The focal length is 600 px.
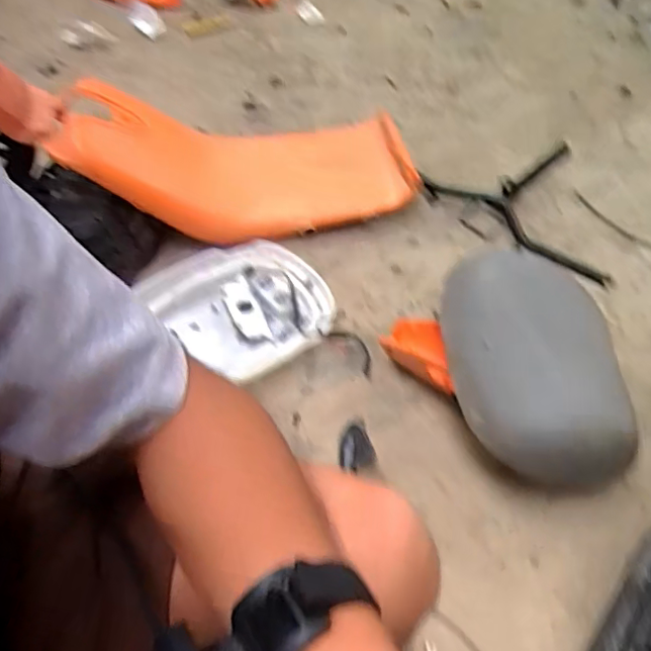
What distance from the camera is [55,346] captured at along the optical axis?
0.28 meters

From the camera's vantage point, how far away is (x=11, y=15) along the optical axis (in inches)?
65.71

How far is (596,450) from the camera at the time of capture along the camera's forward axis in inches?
29.30

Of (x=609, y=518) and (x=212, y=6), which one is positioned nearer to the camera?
(x=609, y=518)

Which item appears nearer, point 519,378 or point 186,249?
point 519,378

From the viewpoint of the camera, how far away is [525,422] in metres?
0.77

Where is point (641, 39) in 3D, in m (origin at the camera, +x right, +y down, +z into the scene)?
(0.815, -0.737, 1.541)

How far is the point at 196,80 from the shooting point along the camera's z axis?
54.66 inches

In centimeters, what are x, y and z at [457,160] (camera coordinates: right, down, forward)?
(28.8, -36.1, 130.2)

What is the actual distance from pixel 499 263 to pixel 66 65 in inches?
47.33

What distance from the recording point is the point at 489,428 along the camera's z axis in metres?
0.78

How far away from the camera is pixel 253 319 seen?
98.5cm

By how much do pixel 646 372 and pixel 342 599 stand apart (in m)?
0.88

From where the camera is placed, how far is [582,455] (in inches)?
29.58

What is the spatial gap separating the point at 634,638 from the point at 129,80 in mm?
1411

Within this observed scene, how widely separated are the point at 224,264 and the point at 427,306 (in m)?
0.36

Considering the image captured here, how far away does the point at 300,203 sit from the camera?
3.646ft

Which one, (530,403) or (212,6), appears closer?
(530,403)

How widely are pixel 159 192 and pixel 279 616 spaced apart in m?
0.87

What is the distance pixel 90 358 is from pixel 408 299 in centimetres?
79.8

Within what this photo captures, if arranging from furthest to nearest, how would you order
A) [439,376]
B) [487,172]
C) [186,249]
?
[487,172], [186,249], [439,376]

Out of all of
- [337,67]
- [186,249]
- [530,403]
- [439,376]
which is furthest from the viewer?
[337,67]

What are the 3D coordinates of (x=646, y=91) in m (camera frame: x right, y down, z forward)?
(0.789, -0.575, 1.467)
